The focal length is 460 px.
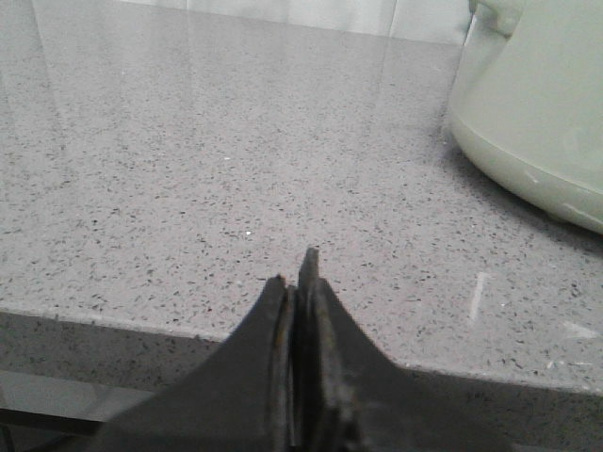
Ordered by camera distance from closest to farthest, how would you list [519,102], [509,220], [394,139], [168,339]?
1. [168,339]
2. [519,102]
3. [509,220]
4. [394,139]

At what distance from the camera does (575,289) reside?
0.749 feet

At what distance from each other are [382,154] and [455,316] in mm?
166

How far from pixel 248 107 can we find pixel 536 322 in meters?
0.28

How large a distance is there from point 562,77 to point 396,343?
6.36 inches

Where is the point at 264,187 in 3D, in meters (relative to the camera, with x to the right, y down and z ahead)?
(-0.023, -0.011, 0.284)

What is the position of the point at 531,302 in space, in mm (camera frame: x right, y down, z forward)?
(107, 45, 217)

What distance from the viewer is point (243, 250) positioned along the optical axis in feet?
0.75

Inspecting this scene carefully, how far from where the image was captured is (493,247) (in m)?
0.25

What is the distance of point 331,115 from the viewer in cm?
40.6

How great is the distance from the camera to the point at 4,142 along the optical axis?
0.976 feet

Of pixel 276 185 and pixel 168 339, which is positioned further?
pixel 276 185

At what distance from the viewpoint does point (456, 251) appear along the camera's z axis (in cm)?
24.6

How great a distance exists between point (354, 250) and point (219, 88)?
0.26 metres

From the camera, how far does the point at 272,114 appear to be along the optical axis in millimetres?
391

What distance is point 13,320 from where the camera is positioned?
183 mm

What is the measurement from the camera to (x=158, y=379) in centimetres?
19.0

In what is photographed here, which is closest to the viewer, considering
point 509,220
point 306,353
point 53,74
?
point 306,353

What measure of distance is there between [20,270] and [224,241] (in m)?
0.09

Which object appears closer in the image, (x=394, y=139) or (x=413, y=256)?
(x=413, y=256)

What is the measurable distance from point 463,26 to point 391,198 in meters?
0.54

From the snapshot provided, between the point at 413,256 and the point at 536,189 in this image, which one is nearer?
the point at 413,256

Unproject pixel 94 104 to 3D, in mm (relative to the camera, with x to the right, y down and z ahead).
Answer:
(-164, -79, 369)
